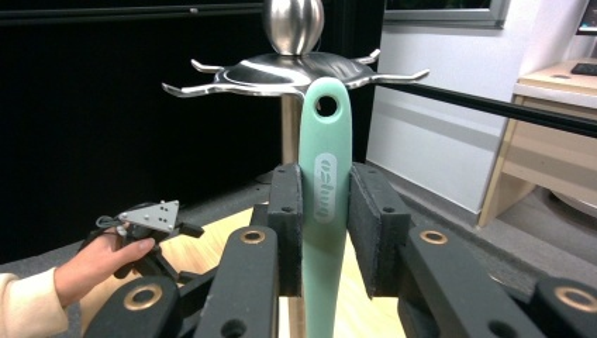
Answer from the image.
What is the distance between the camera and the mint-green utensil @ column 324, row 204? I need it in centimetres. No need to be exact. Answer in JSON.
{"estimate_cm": 10}
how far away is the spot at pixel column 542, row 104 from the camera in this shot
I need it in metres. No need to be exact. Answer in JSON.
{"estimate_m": 1.15}
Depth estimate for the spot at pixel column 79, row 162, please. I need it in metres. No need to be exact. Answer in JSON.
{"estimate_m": 1.25}
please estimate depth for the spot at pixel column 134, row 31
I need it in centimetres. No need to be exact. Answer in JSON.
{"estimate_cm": 117}
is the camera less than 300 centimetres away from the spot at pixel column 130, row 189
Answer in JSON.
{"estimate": true}
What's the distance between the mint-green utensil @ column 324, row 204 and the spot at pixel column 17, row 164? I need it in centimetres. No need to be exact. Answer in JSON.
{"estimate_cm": 147}
